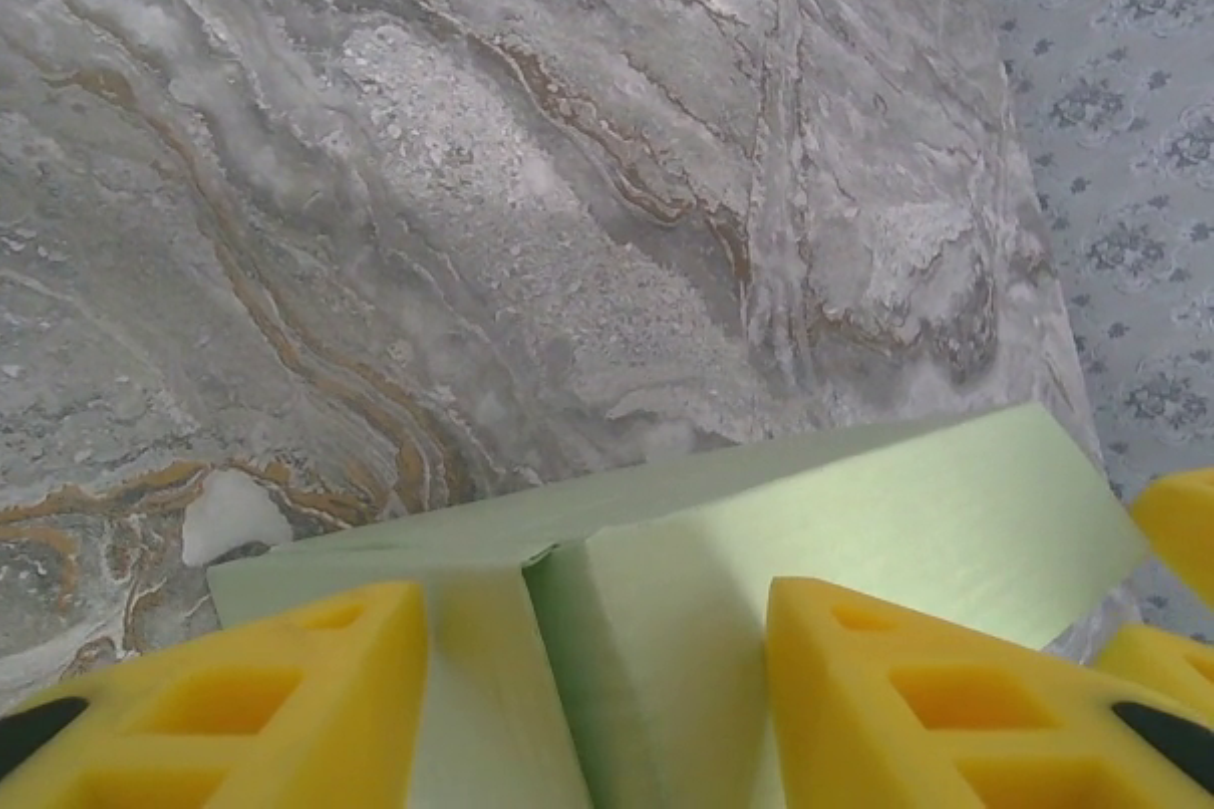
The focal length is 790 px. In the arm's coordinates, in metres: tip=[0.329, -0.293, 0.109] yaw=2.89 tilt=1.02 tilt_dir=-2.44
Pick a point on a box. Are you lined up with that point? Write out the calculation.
Box: at (833, 508)
Where the gripper would land if lowered straight down: (592, 624)
Error right in the picture ≈ 0.037 m
Error up in the picture ≈ 0.015 m
Picture right, in the arm's axes = (cos(yaw), sin(yaw)) = (cos(2.89), sin(2.89)) = (-0.969, 0.249)
Picture up, in the arm's axes = (-sin(yaw), cos(yaw)) = (-0.249, -0.969)
Move = error right × picture right + error up × picture up = 0.037 × (-0.969, 0.249) + 0.015 × (-0.249, -0.969) = (-0.040, -0.005) m
Goal = tip + move = (0.329, -0.293) + (-0.040, -0.005) = (0.289, -0.298) m
Distance to move = √((-0.040)² + (-0.005)²) = 0.040 m
Lined up (within 0.02 m)? 0.040 ≥ 0.02, so no
